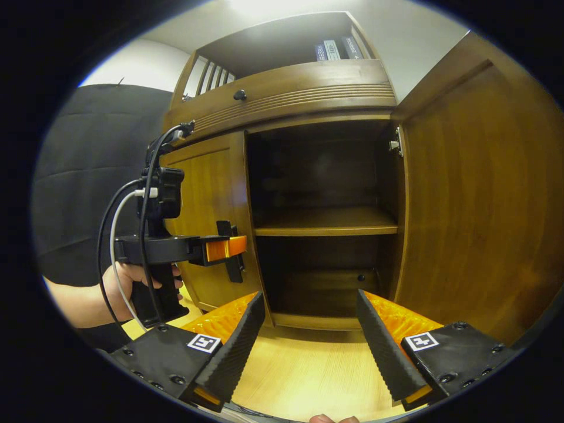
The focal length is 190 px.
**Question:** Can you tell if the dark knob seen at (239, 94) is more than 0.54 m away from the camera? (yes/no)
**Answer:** No.

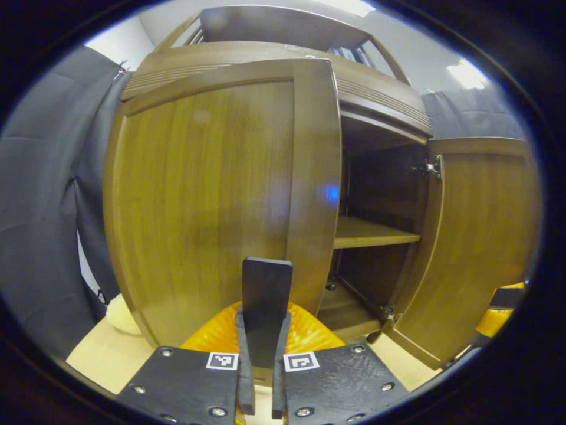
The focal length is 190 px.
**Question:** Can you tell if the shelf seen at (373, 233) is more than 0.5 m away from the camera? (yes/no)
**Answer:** No.

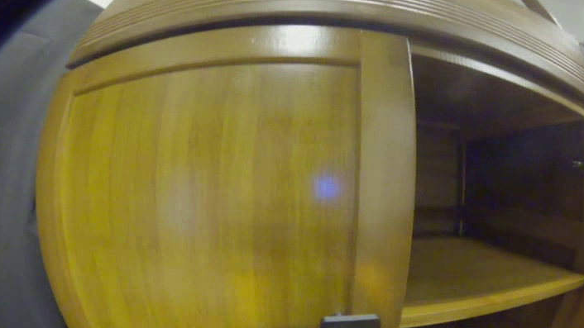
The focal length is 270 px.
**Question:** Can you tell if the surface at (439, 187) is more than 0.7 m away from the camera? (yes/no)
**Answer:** No.

